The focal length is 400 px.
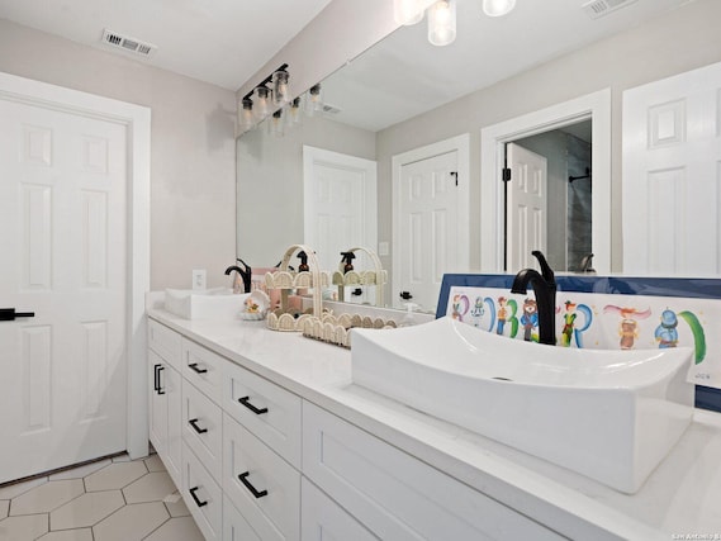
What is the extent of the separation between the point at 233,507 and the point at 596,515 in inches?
45.1

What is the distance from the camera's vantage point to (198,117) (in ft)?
8.43

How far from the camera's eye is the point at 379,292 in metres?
1.62

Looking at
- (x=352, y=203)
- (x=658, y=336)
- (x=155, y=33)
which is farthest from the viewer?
(x=155, y=33)

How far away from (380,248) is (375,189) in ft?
0.81

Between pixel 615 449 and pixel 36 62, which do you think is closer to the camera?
pixel 615 449

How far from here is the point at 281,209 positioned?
228 centimetres

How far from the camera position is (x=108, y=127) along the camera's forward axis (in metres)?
2.32

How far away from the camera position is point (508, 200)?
118cm

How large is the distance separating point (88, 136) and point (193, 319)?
4.13 feet

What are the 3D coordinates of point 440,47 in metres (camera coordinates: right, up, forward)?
(0.28, 0.77, 1.36)

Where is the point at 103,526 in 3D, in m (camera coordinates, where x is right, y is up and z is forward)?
(-1.10, -1.09, 1.74)

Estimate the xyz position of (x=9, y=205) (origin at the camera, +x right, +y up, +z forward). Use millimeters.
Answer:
(-1758, 325, 2062)

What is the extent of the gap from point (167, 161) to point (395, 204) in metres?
1.64

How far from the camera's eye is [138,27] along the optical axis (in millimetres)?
2019

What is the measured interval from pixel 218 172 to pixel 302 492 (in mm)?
2234

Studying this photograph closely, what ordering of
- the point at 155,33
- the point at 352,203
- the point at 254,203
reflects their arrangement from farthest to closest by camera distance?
the point at 254,203, the point at 155,33, the point at 352,203

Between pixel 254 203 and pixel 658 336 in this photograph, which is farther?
pixel 254 203

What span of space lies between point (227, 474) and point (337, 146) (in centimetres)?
136

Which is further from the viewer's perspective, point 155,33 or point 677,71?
point 155,33

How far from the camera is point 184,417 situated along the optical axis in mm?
1718

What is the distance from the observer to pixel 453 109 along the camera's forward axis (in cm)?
133

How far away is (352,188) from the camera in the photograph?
5.70 feet
